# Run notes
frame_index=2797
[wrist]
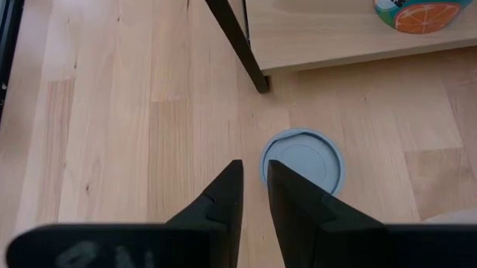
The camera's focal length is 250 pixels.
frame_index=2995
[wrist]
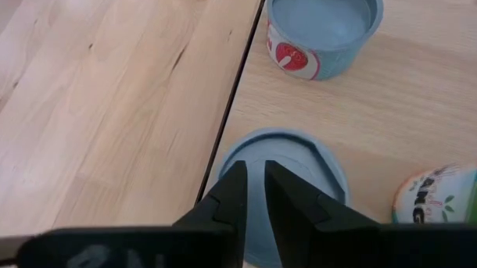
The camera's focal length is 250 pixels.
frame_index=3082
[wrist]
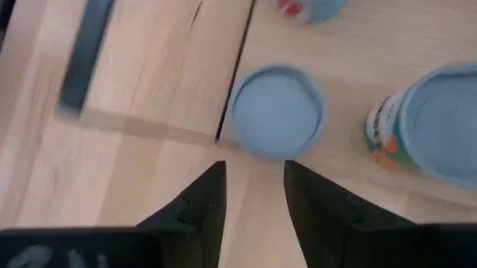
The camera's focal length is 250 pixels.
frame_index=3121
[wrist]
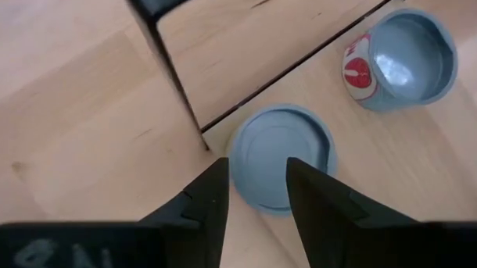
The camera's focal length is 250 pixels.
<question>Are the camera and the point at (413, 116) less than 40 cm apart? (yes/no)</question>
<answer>yes</answer>
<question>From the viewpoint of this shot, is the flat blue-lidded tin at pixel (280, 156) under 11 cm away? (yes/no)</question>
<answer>no</answer>
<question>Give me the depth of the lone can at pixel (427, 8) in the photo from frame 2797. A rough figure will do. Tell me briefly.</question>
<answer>About 18 cm.</answer>
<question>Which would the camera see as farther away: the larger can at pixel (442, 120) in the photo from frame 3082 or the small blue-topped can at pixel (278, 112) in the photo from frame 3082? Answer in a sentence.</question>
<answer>I think the small blue-topped can.</answer>
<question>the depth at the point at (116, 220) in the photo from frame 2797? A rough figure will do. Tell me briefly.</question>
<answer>Looks like 23 cm.</answer>
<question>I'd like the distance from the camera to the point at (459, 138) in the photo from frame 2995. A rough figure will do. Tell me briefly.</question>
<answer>Looks like 15 cm.</answer>
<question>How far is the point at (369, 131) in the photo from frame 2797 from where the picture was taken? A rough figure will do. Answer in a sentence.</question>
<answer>I'd estimate 22 cm.</answer>
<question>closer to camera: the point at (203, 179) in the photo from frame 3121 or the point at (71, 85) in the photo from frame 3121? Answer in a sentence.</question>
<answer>That's the point at (203, 179) in the photo from frame 3121.</answer>
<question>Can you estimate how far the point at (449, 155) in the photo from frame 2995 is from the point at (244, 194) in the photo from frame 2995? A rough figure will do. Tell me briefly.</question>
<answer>Around 14 cm.</answer>
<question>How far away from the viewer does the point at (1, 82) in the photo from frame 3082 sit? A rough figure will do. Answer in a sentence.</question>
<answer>That's 29 cm.</answer>
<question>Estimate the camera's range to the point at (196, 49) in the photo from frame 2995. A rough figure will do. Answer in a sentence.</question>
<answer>The camera is 22 cm from the point at (196, 49) in the photo from frame 2995.</answer>
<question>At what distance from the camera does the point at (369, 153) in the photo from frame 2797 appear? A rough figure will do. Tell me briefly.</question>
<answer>Depth: 22 cm.</answer>
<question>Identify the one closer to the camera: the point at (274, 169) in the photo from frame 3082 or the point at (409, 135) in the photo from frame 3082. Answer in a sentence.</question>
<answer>It looks like the point at (409, 135) in the photo from frame 3082 is nearer.</answer>
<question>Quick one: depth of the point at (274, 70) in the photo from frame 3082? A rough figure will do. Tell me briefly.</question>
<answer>16 cm, roughly.</answer>
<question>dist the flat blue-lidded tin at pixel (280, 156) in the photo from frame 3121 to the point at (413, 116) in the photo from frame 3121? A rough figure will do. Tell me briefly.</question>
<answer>Best guess: 13 cm.</answer>
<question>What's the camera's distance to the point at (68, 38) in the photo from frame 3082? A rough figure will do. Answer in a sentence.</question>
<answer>The camera is 28 cm from the point at (68, 38) in the photo from frame 3082.</answer>
